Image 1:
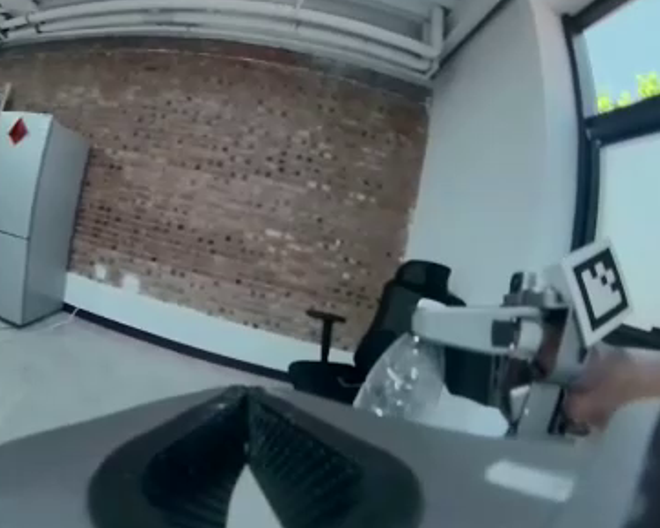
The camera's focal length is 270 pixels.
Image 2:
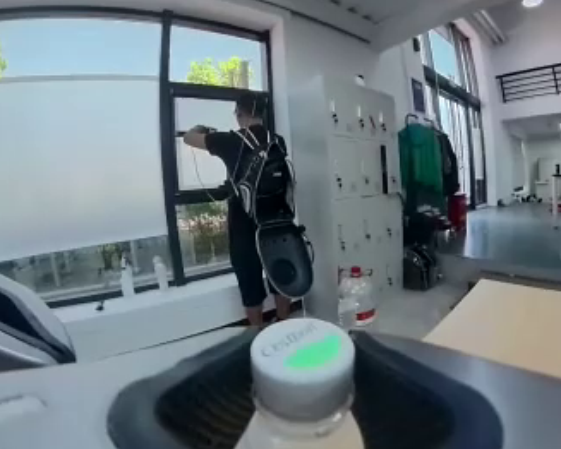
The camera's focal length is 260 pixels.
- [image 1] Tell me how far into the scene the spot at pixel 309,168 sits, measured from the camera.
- 1.89 m
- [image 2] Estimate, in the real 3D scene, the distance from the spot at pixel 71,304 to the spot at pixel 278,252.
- 1.46 m
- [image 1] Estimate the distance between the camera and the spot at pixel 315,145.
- 1.88 m
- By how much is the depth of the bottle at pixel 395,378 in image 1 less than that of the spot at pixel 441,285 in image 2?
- 1.93 m
